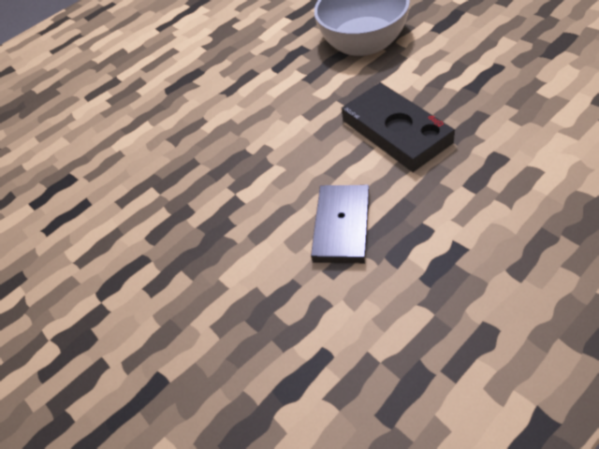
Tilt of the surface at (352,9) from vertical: 32 deg
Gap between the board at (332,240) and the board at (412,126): 46 mm
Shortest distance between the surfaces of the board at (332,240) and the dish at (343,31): 199 mm
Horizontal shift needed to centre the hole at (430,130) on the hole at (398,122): 34 mm
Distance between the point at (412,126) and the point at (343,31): 156 mm
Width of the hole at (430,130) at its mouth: 19 mm
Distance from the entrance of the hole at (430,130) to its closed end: 10 mm
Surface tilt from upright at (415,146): 90 deg
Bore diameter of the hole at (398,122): 28 mm
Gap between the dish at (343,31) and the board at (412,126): 61 mm
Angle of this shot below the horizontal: 52 deg
